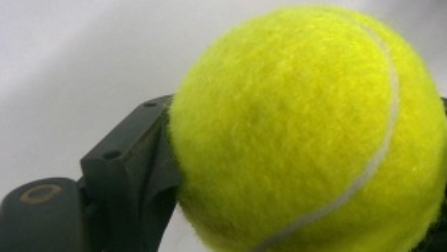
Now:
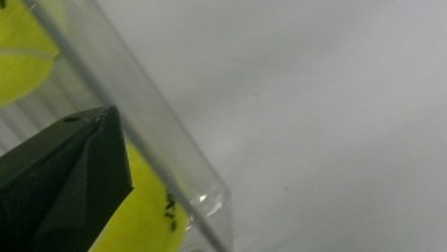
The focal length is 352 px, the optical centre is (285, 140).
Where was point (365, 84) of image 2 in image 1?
hidden
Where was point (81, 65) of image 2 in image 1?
out of view
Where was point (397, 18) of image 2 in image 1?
[116, 107]
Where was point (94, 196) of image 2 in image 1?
on the gripper
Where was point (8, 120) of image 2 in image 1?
out of view
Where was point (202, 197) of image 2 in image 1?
out of view
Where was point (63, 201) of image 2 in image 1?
on the gripper
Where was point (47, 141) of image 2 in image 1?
on the gripper
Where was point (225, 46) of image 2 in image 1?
out of view
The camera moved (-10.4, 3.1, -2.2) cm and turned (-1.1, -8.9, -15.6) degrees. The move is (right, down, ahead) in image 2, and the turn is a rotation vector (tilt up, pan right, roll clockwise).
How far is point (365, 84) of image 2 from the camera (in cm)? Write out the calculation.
Same point in image 1: hidden, so can't triangulate
Estimated depth ≈ 19.3 cm
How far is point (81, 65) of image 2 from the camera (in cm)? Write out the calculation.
Same point in image 1: out of view, so can't triangulate
Estimated depth ≈ 16.7 cm
